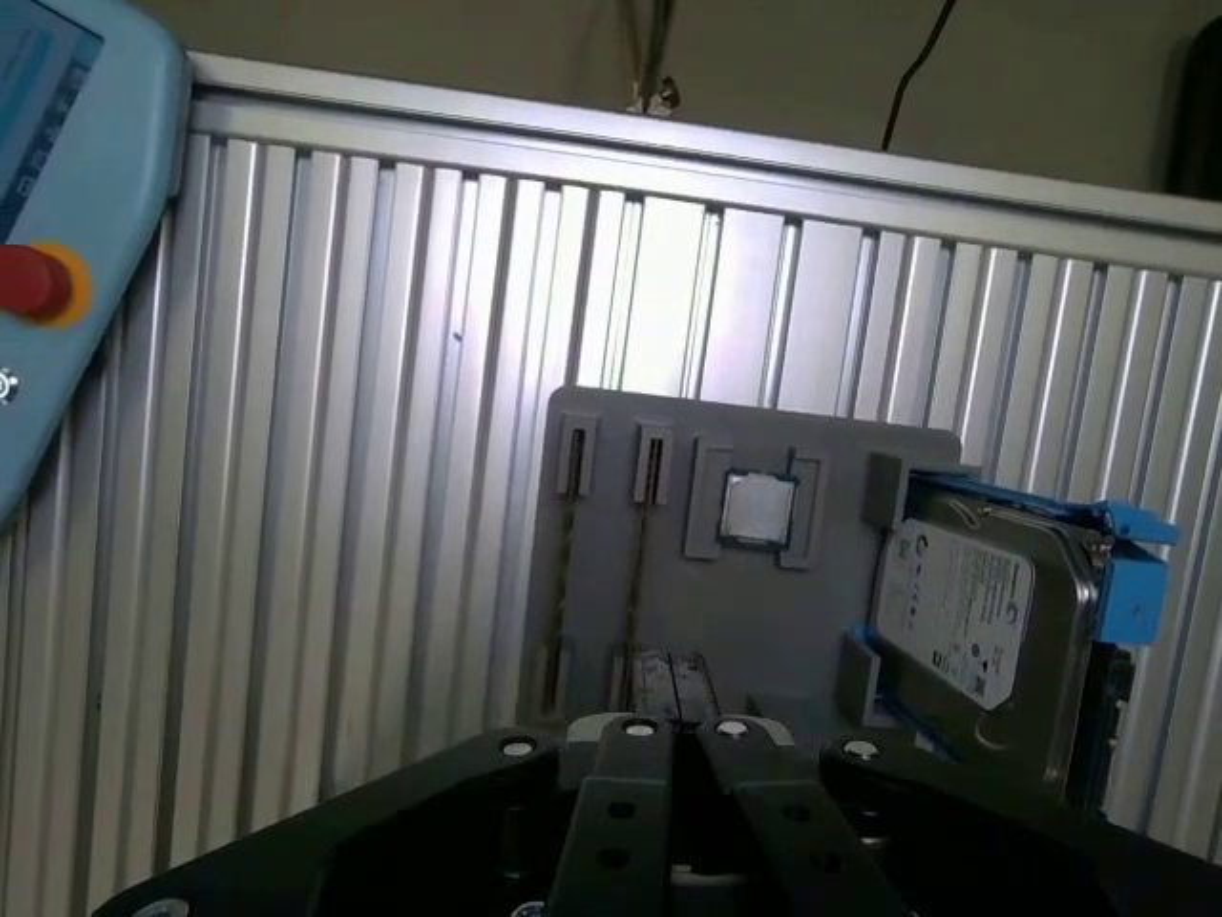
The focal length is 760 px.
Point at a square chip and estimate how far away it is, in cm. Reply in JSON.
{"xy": [758, 512], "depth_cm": 36.0}
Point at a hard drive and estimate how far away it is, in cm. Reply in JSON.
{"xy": [984, 621], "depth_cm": 28.0}
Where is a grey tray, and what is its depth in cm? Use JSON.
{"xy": [592, 430], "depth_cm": 34.3}
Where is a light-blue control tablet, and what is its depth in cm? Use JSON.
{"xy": [48, 191], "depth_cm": 32.3}
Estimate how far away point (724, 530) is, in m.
0.361
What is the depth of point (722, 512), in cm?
36.1
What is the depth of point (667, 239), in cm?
36.6
